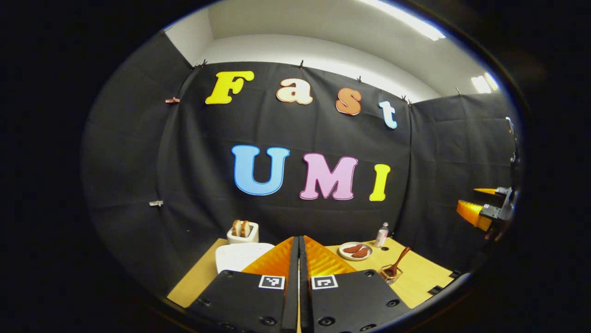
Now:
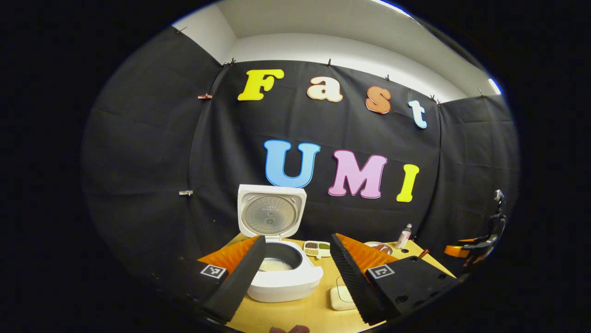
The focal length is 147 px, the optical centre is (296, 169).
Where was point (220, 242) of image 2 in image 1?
[198, 253]
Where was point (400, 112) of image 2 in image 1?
[370, 113]
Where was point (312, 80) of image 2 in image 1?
[282, 82]
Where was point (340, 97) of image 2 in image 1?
[309, 99]
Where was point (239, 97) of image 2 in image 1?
[207, 100]
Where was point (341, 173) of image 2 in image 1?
[312, 176]
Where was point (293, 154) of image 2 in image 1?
[262, 159]
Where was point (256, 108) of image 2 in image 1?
[223, 112]
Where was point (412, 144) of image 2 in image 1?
[382, 145]
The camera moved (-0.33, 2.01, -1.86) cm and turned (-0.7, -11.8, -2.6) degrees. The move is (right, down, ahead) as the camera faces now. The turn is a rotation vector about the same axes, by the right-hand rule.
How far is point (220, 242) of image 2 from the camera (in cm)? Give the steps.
Match in image 1: (198, 253)
Lens distortion: too large to triangulate
Estimated depth ~ 87.4 cm
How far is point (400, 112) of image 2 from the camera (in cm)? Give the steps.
Match in image 1: (370, 113)
Lens distortion: too large to triangulate
Estimated depth ~ 81.5 cm
